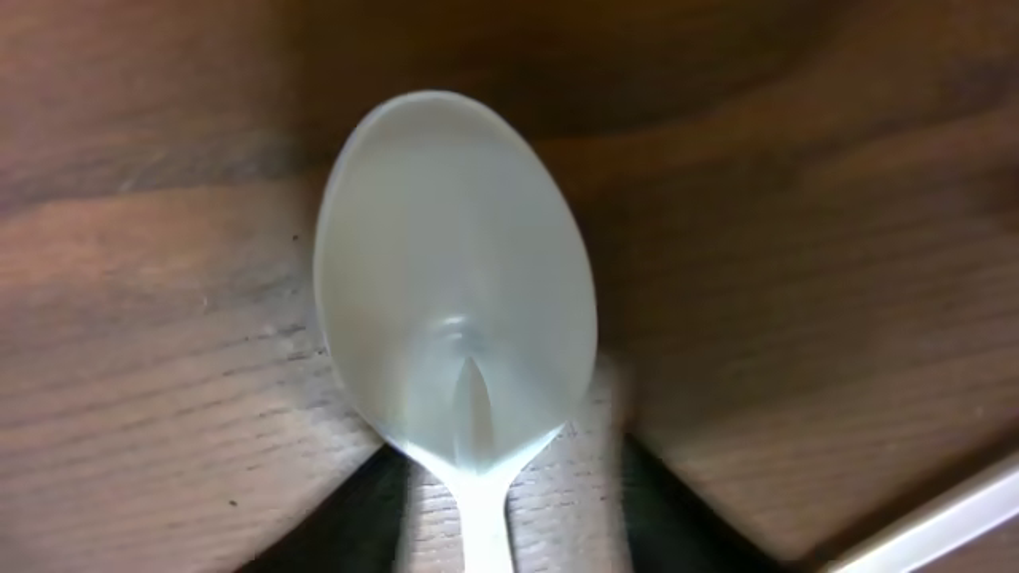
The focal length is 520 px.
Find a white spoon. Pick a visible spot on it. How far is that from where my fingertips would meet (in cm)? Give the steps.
Where the fingertips would meet: pixel (503, 474), depth ≈ 9.5 cm
White spoon: pixel (454, 303), depth ≈ 7.7 cm
Ahead = object depth − fingertip depth = 7.7 − 9.5 = -1.8 cm
Right of the fingertips ≈ -0.7 cm
Down from the fingertips ≈ -3.2 cm
Distance = √(ahead² + right² + down²) = √((-1.8)² + (-0.7)² + (-3.2)²) = 3.7 cm
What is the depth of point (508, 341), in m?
0.079
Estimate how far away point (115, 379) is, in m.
0.087
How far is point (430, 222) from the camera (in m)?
0.071
